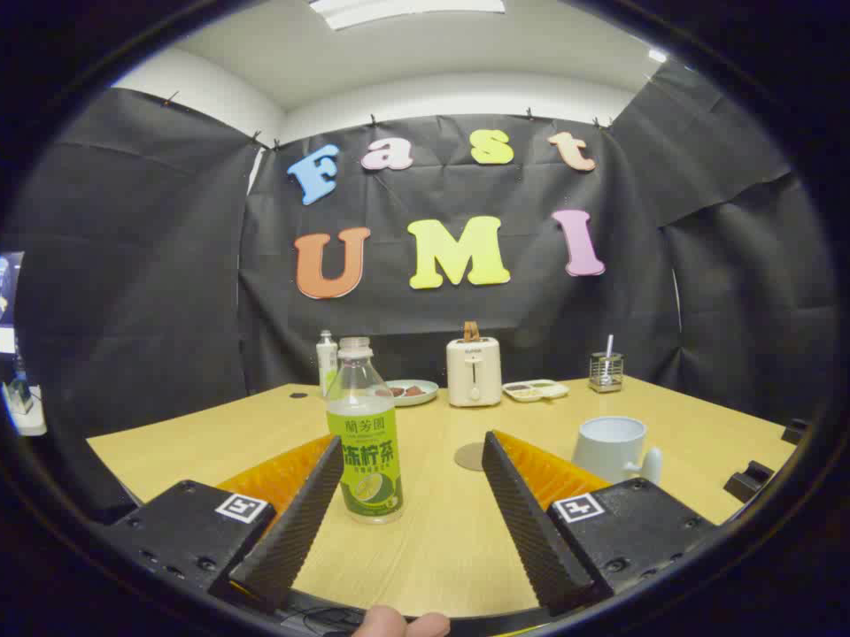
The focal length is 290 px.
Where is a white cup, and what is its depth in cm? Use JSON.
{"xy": [614, 448], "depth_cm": 19.2}
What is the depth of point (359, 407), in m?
0.212
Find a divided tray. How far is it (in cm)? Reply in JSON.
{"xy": [536, 389], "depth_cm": 62.6}
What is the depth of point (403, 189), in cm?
97.6
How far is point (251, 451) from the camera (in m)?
0.353
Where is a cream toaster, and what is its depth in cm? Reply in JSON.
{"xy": [474, 372], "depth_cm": 60.2}
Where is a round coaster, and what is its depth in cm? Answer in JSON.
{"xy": [469, 456], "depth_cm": 35.5}
